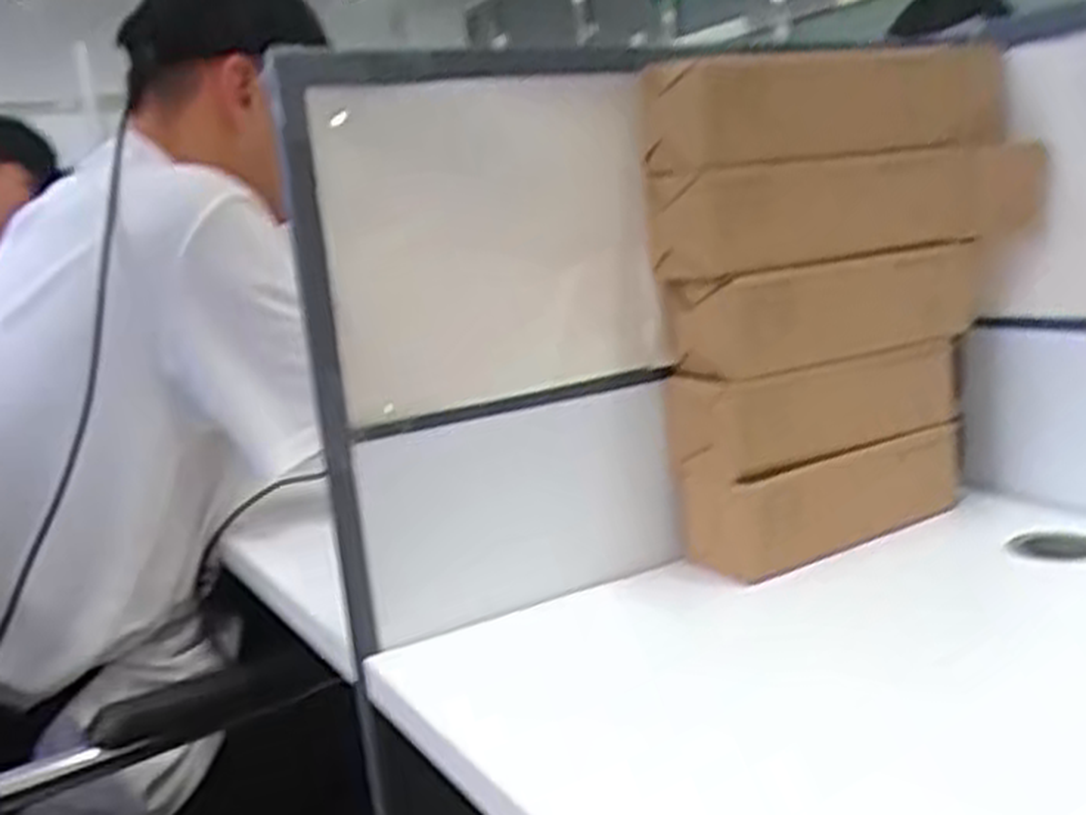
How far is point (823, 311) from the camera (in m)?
0.698
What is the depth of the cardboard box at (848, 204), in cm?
70.3
